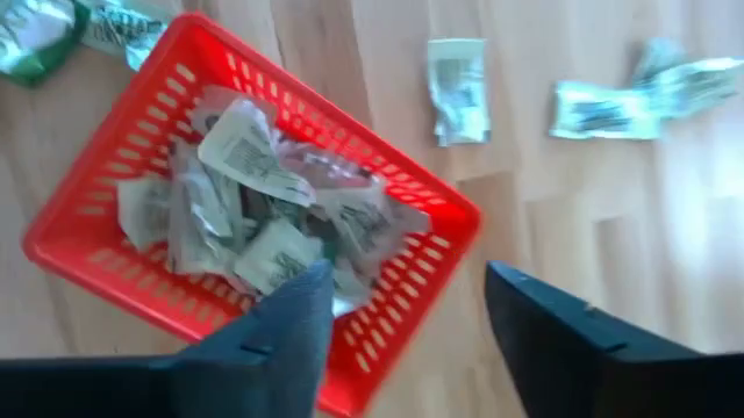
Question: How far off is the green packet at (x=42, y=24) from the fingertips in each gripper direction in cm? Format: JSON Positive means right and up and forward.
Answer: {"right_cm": -17.2, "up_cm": 7.6, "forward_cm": 10.3}

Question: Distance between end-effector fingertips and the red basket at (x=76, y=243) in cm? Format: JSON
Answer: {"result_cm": 14.4}

